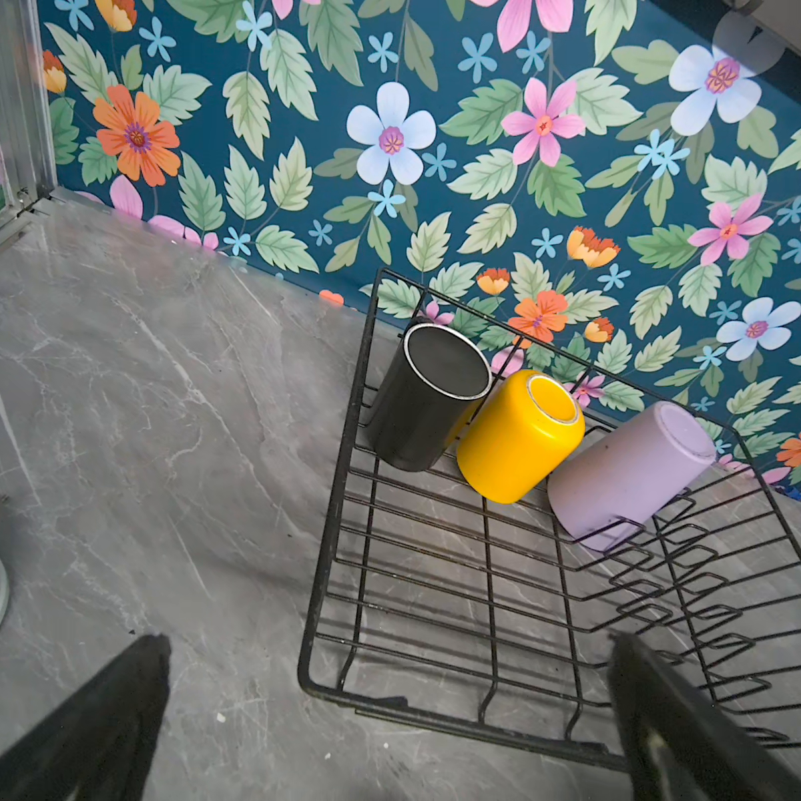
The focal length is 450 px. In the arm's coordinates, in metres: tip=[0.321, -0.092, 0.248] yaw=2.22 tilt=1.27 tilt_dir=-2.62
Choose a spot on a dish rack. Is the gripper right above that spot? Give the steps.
Dish rack: pixel (463, 619)
Spot straight below the gripper: (218, 798)
Gap right in the picture ≈ 0.165 m
Gap up in the picture ≈ 0.111 m
Picture right, in the arm's axes = (cos(yaw), sin(yaw)) = (cos(2.22), sin(2.22)) = (-0.605, 0.797)
Picture up, in the arm's axes = (-sin(yaw), cos(yaw)) = (-0.797, -0.605)
Move = gap right × picture right + gap up × picture up = 0.165 × (-0.605, 0.797) + 0.111 × (-0.797, -0.605) = (-0.188, 0.064) m
Target = tip + move = (0.321, -0.092) + (-0.188, 0.064) = (0.133, -0.028) m
Length of the move = √((-0.188)² + 0.064²) = 0.199 m
Lined up (within 0.02 m)? 0.199 ≥ 0.02, so no
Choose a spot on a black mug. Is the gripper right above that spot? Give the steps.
Black mug: pixel (436, 385)
Spot straight below the gripper: (218, 798)
Gap right in the picture ≈ 0.084 m
Gap up in the picture ≈ 0.217 m
Picture right, in the arm's axes = (cos(yaw), sin(yaw)) = (cos(2.22), sin(2.22)) = (-0.605, 0.797)
Picture up, in the arm's axes = (-sin(yaw), cos(yaw)) = (-0.797, -0.605)
Move = gap right × picture right + gap up × picture up = 0.084 × (-0.605, 0.797) + 0.217 × (-0.797, -0.605) = (-0.224, -0.064) m
Target = tip + move = (0.321, -0.092) + (-0.224, -0.064) = (0.097, -0.156) m
Length of the move = √((-0.224)² + (-0.064)²) = 0.233 m
Lined up (within 0.02 m)? 0.233 ≥ 0.02, so no
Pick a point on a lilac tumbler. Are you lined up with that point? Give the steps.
Lilac tumbler: pixel (637, 468)
Spot straight below the gripper: (218, 798)
Gap right in the picture ≈ 0.273 m
Gap up in the picture ≈ 0.197 m
Picture right, in the arm's axes = (cos(yaw), sin(yaw)) = (cos(2.22), sin(2.22)) = (-0.605, 0.797)
Picture up, in the arm's axes = (-sin(yaw), cos(yaw)) = (-0.797, -0.605)
Move = gap right × picture right + gap up × picture up = 0.273 × (-0.605, 0.797) + 0.197 × (-0.797, -0.605) = (-0.322, 0.098) m
Target = tip + move = (0.321, -0.092) + (-0.322, 0.098) = (-0.001, 0.006) m
Length of the move = √((-0.322)² + 0.098²) = 0.337 m
Lined up (within 0.02 m)? 0.337 ≥ 0.02, so no
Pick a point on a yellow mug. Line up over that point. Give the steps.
Yellow mug: pixel (525, 432)
Spot straight below the gripper: (218, 798)
Gap right in the picture ≈ 0.171 m
Gap up in the picture ≈ 0.210 m
Picture right, in the arm's axes = (cos(yaw), sin(yaw)) = (cos(2.22), sin(2.22)) = (-0.605, 0.797)
Picture up, in the arm's axes = (-sin(yaw), cos(yaw)) = (-0.797, -0.605)
Move = gap right × picture right + gap up × picture up = 0.171 × (-0.605, 0.797) + 0.210 × (-0.797, -0.605) = (-0.271, 0.009) m
Target = tip + move = (0.321, -0.092) + (-0.271, 0.009) = (0.050, -0.083) m
Length of the move = √((-0.271)² + 0.009²) = 0.271 m
Lined up already (within 0.02 m)? 0.271 ≥ 0.02, so no
